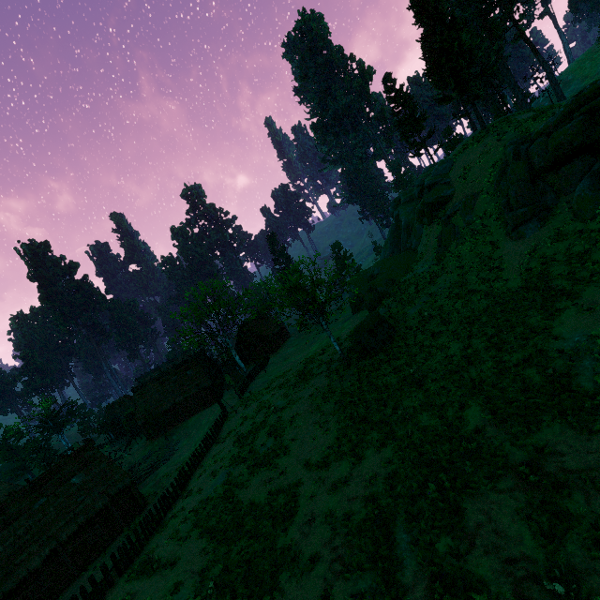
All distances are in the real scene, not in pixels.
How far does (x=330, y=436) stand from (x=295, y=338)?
40.8 metres

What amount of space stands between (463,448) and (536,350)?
5.64 m

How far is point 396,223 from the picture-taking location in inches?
1943

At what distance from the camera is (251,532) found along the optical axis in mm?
15906

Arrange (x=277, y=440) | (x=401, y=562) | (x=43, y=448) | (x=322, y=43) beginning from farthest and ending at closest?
1. (x=322, y=43)
2. (x=43, y=448)
3. (x=277, y=440)
4. (x=401, y=562)

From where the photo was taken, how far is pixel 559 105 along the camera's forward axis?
24.1m

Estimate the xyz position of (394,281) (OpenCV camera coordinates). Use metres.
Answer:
(11.51, -2.23, 36.66)

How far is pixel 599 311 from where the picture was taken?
12.9 meters

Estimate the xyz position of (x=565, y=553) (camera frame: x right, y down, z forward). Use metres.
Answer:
(6.97, 6.65, 7.87)

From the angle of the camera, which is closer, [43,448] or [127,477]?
[127,477]

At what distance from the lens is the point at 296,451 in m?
20.5

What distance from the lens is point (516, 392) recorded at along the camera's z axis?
501 inches

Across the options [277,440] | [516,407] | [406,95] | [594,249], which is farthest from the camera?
[406,95]

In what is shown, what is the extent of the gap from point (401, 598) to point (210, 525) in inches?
511

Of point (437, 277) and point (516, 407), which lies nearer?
point (516, 407)

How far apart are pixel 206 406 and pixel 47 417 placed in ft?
133

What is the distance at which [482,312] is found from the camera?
60.9 feet

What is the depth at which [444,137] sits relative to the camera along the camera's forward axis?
54125 millimetres

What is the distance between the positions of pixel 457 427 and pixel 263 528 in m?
11.2

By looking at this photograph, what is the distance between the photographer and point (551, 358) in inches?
505

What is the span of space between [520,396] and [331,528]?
10.0 meters

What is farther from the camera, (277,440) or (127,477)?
(127,477)

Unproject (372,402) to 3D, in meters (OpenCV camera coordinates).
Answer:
(4.65, 6.57, 19.20)
